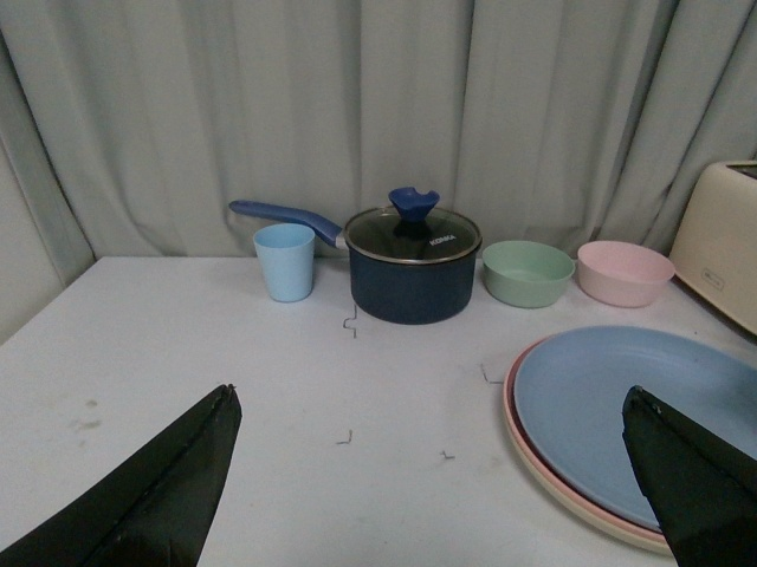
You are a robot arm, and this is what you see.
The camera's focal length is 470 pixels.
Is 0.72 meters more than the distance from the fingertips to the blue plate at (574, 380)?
Yes.

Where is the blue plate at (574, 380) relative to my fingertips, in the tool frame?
Right by 0.187 meters; down by 0.243 meters; forward by 0.282 meters.

